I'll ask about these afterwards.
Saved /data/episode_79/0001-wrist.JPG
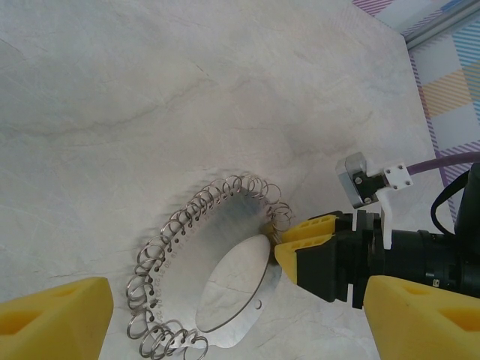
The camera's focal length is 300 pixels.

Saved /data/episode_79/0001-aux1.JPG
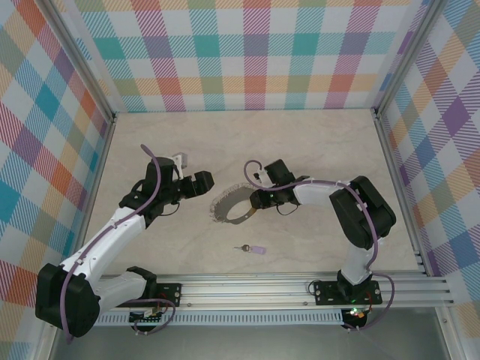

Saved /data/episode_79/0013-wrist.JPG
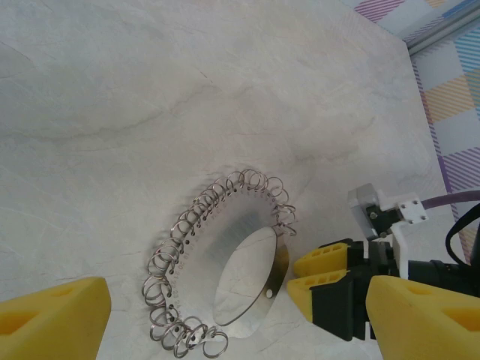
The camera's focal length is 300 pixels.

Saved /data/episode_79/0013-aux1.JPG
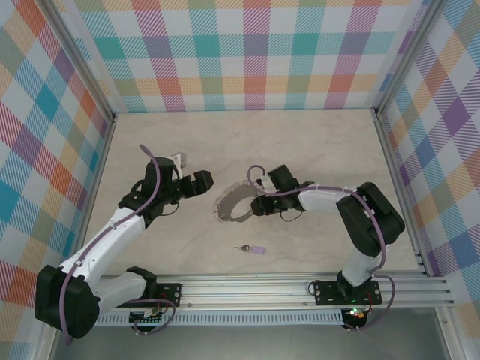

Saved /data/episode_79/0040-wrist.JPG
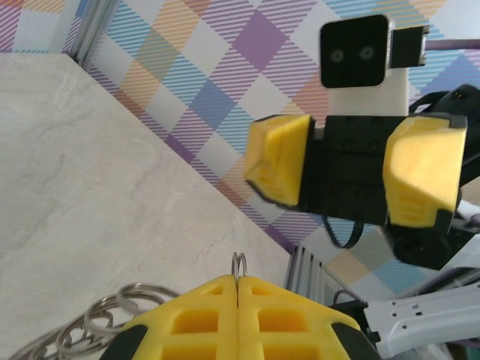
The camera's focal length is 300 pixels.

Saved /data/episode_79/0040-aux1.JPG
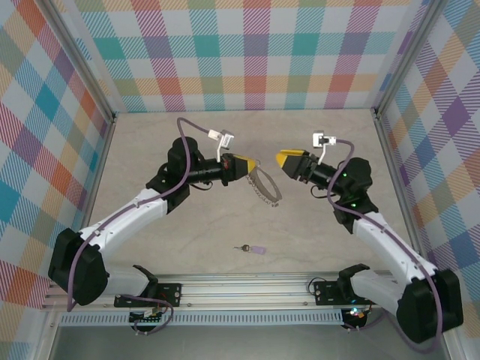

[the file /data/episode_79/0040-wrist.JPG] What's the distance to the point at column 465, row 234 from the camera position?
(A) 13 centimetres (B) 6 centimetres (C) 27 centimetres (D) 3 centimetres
(C) 27 centimetres
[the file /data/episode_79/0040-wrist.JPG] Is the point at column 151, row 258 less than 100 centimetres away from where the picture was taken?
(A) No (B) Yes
(B) Yes
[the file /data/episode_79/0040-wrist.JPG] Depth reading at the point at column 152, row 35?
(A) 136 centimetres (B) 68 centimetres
(B) 68 centimetres
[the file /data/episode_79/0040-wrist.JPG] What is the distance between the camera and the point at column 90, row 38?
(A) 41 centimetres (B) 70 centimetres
(B) 70 centimetres
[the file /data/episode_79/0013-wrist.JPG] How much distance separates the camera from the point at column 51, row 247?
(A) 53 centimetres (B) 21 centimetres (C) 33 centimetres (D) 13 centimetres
(B) 21 centimetres
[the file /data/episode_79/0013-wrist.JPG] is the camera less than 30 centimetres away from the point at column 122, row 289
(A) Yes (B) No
(A) Yes
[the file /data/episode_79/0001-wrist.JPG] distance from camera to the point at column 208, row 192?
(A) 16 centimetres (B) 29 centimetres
(B) 29 centimetres
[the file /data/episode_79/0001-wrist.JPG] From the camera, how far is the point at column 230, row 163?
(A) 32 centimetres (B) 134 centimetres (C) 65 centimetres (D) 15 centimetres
(A) 32 centimetres
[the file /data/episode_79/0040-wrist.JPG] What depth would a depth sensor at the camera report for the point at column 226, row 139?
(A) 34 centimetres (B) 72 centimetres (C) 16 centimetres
(B) 72 centimetres
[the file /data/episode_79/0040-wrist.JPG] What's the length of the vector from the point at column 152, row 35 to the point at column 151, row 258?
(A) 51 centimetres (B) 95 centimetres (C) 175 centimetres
(A) 51 centimetres
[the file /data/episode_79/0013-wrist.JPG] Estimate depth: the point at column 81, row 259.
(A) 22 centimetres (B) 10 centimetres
(A) 22 centimetres
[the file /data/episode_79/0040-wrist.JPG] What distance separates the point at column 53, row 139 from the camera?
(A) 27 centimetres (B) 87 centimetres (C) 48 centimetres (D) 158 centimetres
(C) 48 centimetres
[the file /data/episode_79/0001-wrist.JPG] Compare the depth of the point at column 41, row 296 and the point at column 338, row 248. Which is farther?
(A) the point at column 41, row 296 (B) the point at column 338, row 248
(B) the point at column 338, row 248
